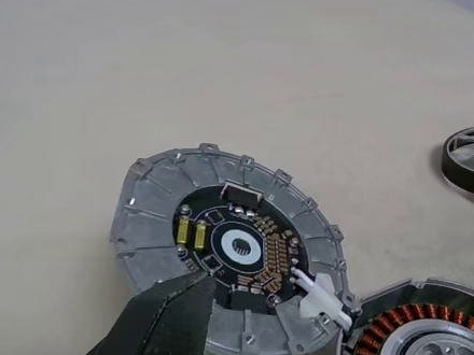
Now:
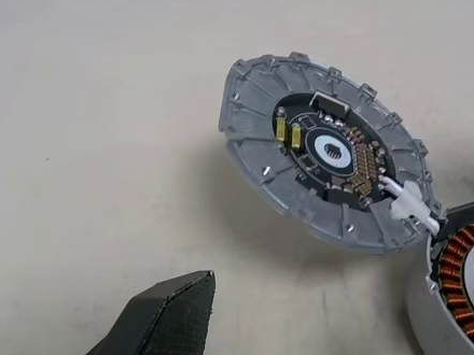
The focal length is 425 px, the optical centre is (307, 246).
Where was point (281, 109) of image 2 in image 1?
[185, 207]
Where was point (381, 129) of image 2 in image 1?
[296, 217]
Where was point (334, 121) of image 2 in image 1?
[245, 211]
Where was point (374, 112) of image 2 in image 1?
[289, 198]
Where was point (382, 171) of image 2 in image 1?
[295, 262]
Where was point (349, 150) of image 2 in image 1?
[260, 242]
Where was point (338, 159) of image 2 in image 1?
[247, 255]
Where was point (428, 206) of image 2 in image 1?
[340, 299]
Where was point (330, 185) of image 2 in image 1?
[235, 287]
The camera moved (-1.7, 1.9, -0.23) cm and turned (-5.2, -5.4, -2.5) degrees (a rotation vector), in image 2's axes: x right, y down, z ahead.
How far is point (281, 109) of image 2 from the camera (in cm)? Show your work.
Match in image 1: (185, 207)
Lens distortion: small
With the camera's turn undone = (185, 207) rotated by (5.2, 5.4, 2.5) degrees = (229, 165)
Parallax in y = 165 - 109 = 56 px
Pixels from centre = 165 - 246 = -81 px
Depth = (focal length · move down - pixels from centre · move ahead) / parallax = (425 · 1.9 - (-81) · (-0.23)) / 56 = (807.5 - 18.63) / 56 = 788.87 / 56 = 14.1 cm
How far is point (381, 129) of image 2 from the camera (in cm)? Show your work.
Match in image 1: (296, 217)
Lens distortion: small
With the camera's turn undone = (296, 217) rotated by (5.2, 5.4, 2.5) degrees = (338, 178)
Parallax in y = 178 - 129 = 49 px
Pixels from centre = 178 - 246 = -68 px
Depth = (focal length · move down - pixels from centre · move ahead) / parallax = (425 · 1.9 - (-68) · (-0.23)) / 49 = (807.5 - 15.64) / 49 = 791.86 / 49 = 16.2 cm
